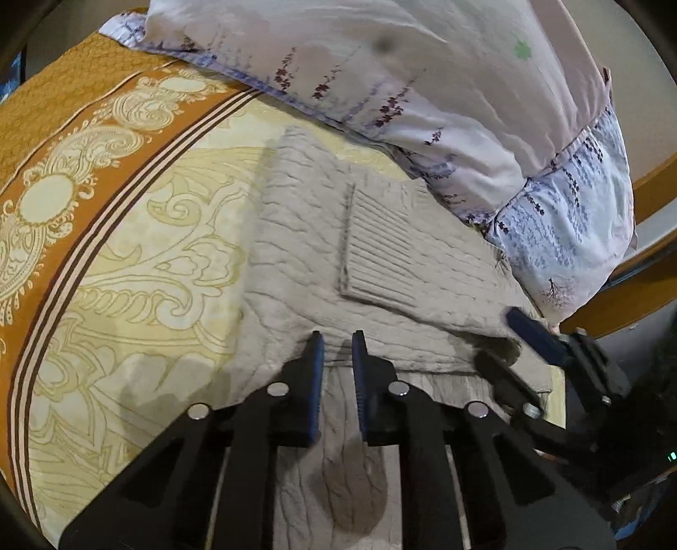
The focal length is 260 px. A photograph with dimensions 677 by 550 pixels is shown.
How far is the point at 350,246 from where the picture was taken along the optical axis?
0.150m

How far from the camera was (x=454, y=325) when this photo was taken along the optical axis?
17.5 centimetres

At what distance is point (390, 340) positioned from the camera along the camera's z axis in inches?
5.68

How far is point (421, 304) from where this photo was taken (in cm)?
16.8

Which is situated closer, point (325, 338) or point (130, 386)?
point (130, 386)

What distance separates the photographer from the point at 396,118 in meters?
0.205

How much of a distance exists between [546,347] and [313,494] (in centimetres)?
16.4

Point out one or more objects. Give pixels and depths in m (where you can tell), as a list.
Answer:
- bed sheet [127,254]: 0.094 m
- beige cable-knit sweater [296,237]
- large floral pillow [423,85]: 0.175 m

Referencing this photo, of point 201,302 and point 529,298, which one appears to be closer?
point 201,302

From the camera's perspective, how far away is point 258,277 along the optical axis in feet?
0.373

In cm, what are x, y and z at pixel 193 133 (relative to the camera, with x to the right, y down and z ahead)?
(-10.0, -9.9, 14.0)

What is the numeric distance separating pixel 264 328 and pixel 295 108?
21.3cm

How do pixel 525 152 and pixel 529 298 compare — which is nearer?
pixel 525 152

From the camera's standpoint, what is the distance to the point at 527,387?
0.102 meters

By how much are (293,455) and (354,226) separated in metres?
0.132

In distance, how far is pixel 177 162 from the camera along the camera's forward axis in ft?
0.415

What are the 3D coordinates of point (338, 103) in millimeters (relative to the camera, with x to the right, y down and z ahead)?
(1, -155, 197)

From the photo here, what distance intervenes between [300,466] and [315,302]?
0.081m
